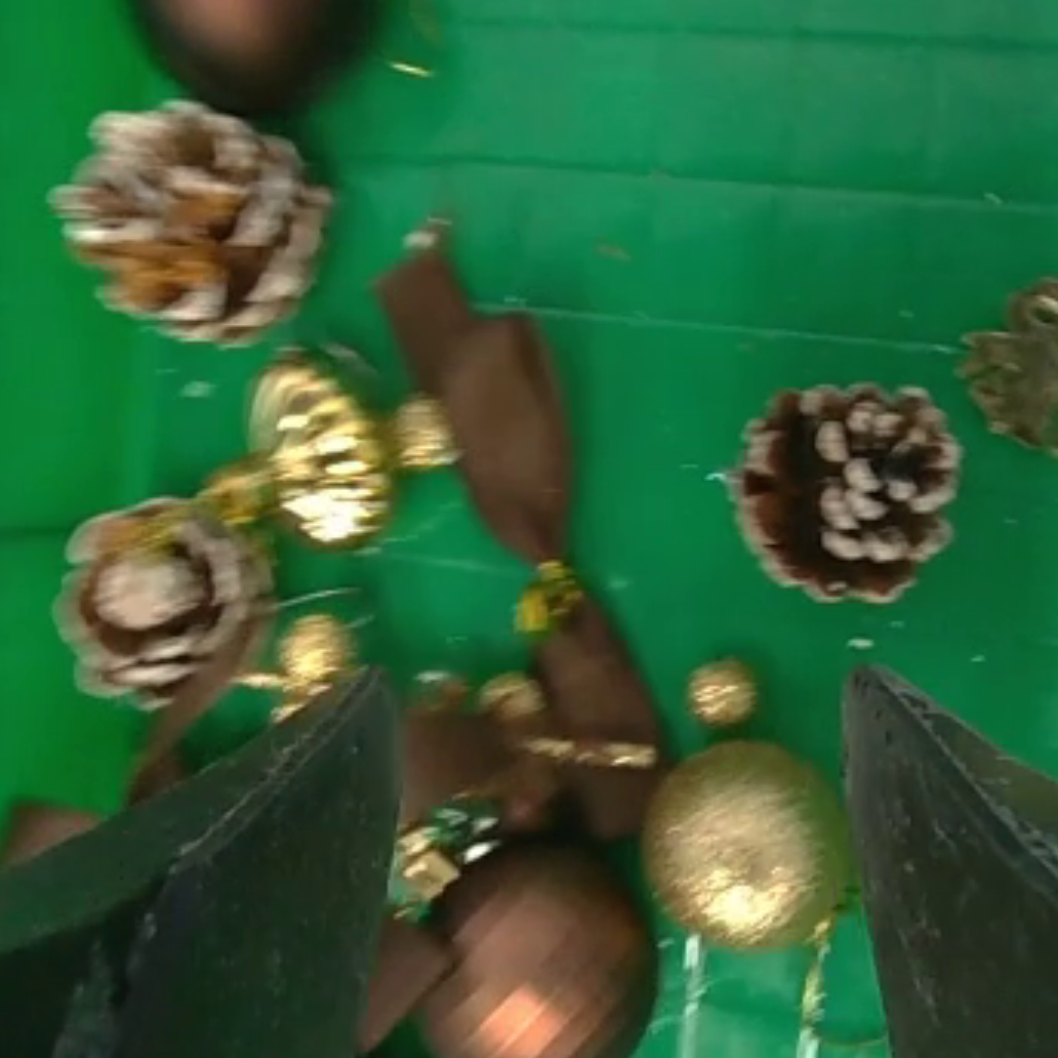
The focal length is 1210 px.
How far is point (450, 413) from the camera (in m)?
0.23
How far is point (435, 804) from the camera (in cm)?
22.3
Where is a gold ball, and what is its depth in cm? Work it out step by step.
Pixel: (742, 828)
Endpoints: (745, 742), (745, 948)
Apparent size = 948 - 742 = 206 px
Real size ≈ 3.6 cm
Depth = focal length × real size / apparent size = 1210 × 3.6 / 206 = 21.1 cm
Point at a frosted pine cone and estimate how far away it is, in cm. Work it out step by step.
Pixel: (844, 481)
Endpoints: (733, 485), (948, 498)
Apparent size = √((948 - 733)² + (498 - 485)²) = 215 px
Real size ≈ 3.6 cm
Depth = focal length × real size / apparent size = 1210 × 3.6 / 215 = 20.3 cm
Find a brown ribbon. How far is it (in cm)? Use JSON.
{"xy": [481, 364], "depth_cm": 22.7}
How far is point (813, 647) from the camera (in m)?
0.24
